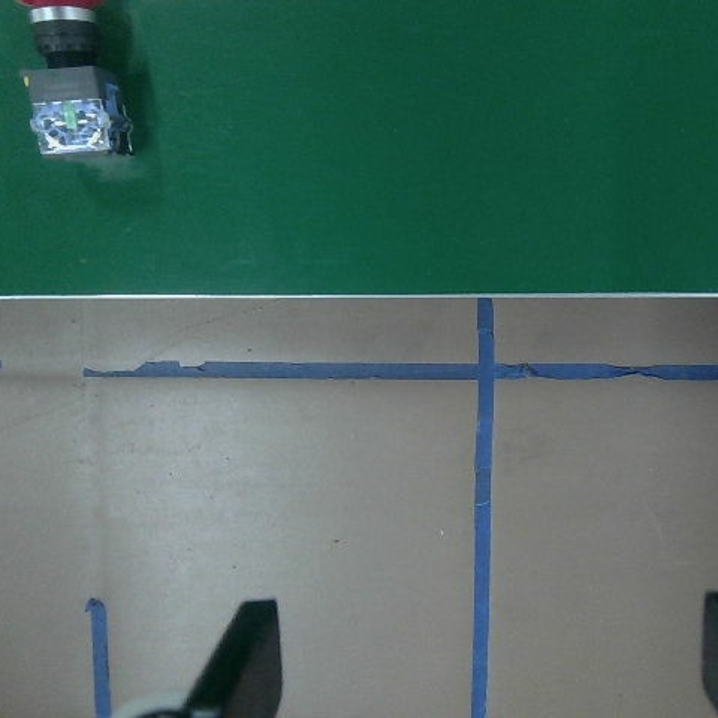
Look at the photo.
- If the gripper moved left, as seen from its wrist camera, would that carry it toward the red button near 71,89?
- yes
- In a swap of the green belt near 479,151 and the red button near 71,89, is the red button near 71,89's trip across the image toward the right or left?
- right
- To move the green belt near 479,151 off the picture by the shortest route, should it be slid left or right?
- right
